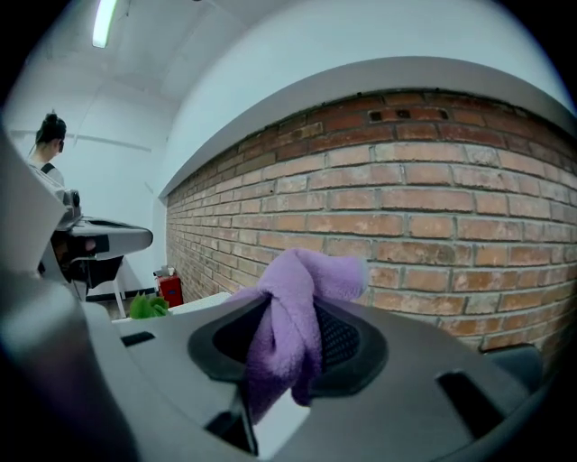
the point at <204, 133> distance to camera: 509 millimeters
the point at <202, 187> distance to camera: 800 millimeters
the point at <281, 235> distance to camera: 424 millimeters
